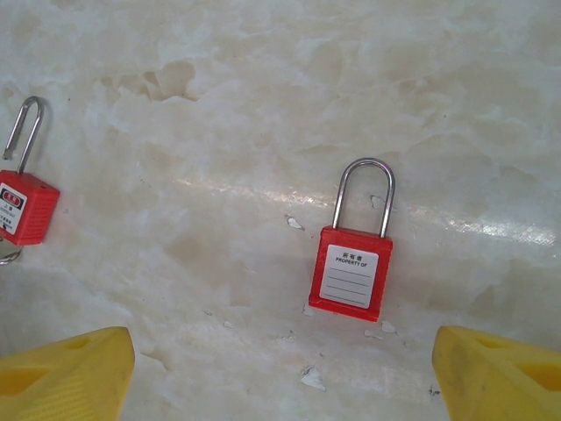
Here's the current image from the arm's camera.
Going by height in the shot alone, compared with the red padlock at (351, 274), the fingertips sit lower.
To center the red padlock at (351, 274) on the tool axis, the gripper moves 0.04 m right and 0.04 m down.
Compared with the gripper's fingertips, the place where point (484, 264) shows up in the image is higher.
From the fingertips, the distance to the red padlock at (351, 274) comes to 0.10 m.
